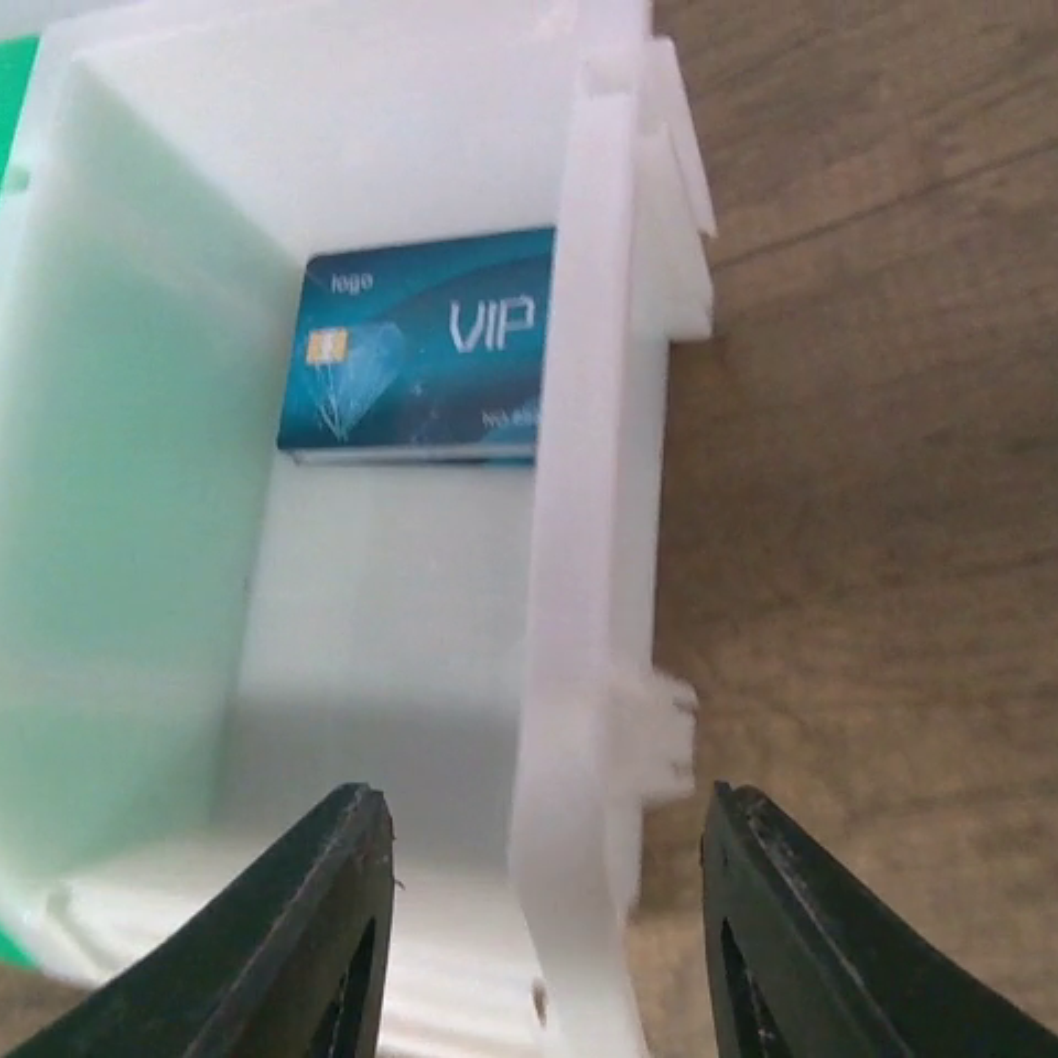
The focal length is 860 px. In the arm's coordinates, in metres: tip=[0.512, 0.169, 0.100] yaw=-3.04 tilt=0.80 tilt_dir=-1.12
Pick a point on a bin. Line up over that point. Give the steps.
Bin: at (157, 629)
Spot straight below the gripper: (575, 835)
Error right in the picture ≈ -0.108 m
Error up in the picture ≈ 0.039 m
Picture right, in the arm's axes = (cos(yaw), sin(yaw)) = (cos(-3.04), sin(-3.04)) = (-0.995, -0.101)
Picture up, in the arm's axes = (-sin(yaw), cos(yaw)) = (0.101, -0.995)
Move = error right × picture right + error up × picture up = -0.108 × (-0.995, -0.101) + 0.039 × (0.101, -0.995) = (0.111, -0.028) m
Target = tip + move = (0.512, 0.169) + (0.111, -0.028) = (0.623, 0.141) m
Length of the move = √(0.111² + (-0.028)²) = 0.114 m
Already lined up (within 0.02 m)? 0.114 ≥ 0.02, so no
